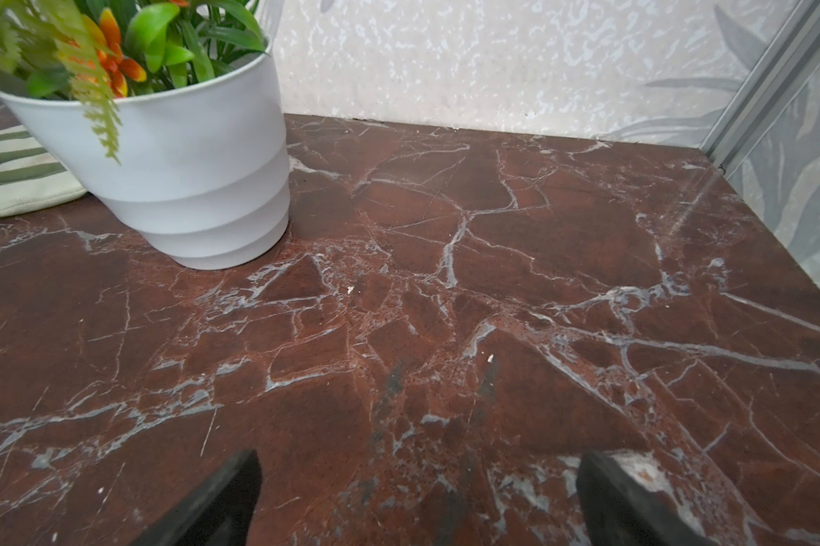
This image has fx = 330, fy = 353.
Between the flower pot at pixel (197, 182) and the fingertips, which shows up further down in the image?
the fingertips
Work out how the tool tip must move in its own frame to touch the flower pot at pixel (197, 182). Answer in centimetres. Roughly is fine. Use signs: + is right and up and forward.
[-11, 5, 11]
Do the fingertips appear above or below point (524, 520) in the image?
above
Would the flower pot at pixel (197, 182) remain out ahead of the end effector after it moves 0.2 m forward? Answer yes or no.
no
